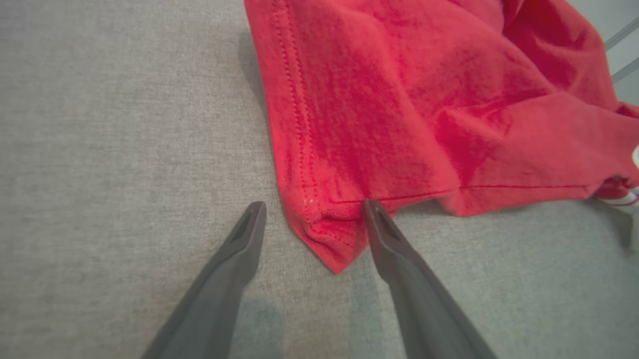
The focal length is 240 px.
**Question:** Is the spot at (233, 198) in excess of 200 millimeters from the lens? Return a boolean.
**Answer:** false

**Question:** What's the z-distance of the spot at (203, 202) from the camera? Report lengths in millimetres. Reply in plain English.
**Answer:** 96 millimeters from the camera.

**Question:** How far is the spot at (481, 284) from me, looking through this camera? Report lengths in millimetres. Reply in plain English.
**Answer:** The camera is 125 millimeters from the spot at (481, 284).

